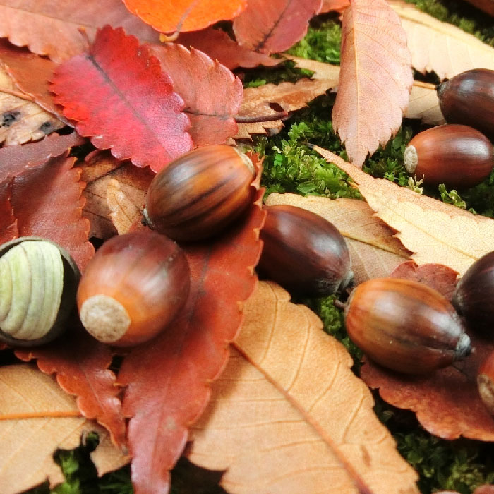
(1) Nearer to camera: the brown leaf seen at (355, 231), or the red leaf seen at (188, 353)?
Solution: The red leaf.
(2) What is the Euclidean distance between the spot at (243, 226) and the fallen leaf seen at (123, 101)?
Solution: About 3.8cm.
(3) In terms of distance to the camera, which is greater: the acorn seen at (406, 326) or the fallen leaf seen at (123, 101)?
Solution: The fallen leaf.
(4) The red leaf seen at (188, 353) from the acorn seen at (406, 326), distance?
Solution: About 3.3cm.
